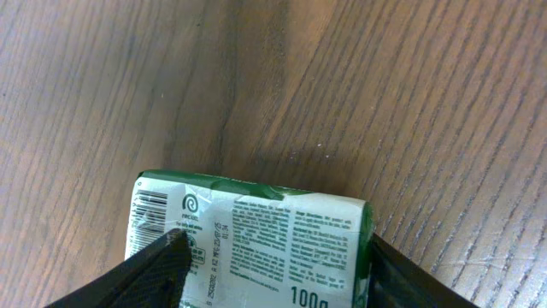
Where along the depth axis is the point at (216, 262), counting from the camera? Around 85 millimetres.
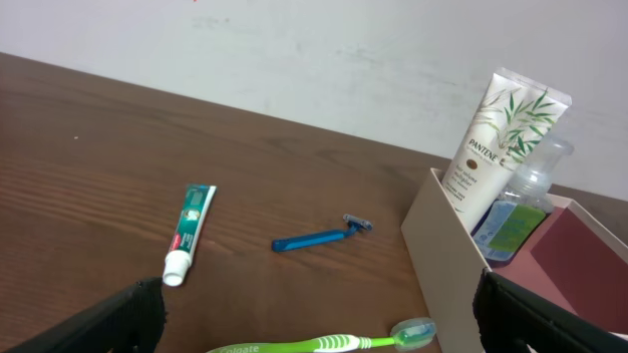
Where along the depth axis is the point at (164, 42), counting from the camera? Around 542 millimetres.
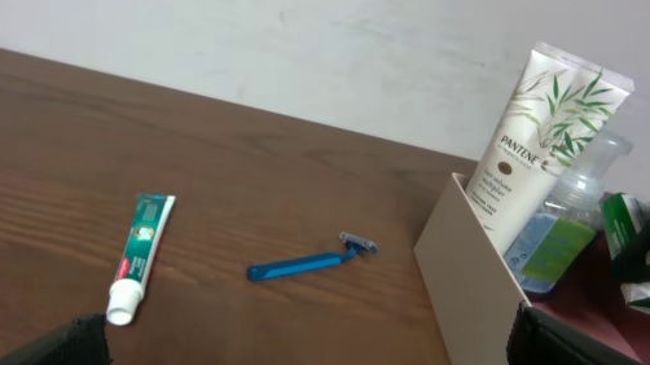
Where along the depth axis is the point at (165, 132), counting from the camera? Around 481 millimetres.
